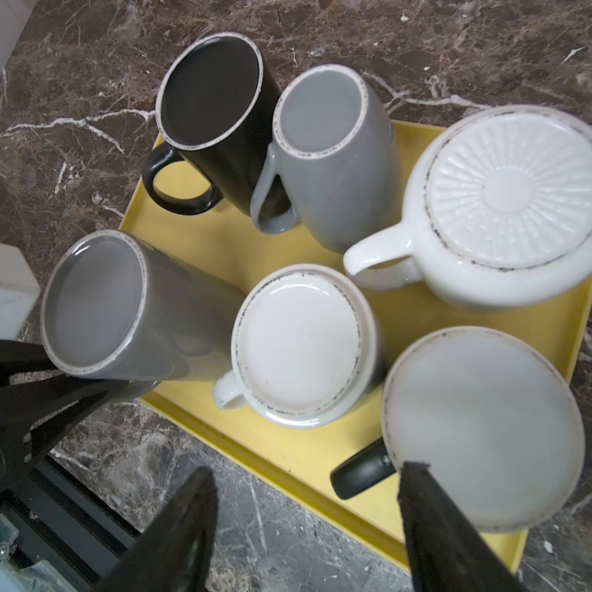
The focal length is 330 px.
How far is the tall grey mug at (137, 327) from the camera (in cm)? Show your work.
Physical size ≈ 7.0 cm
Edge pixels: (127, 380), (153, 248)
Size in the image = √((153 − 127)² + (380 − 248)²) = 135 px
Distance = focal length × physical size ÷ size in the image = 330 × 7.0 ÷ 135 = 17.1 cm
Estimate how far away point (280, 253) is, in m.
0.279
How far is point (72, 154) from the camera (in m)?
0.394
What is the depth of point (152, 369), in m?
0.191
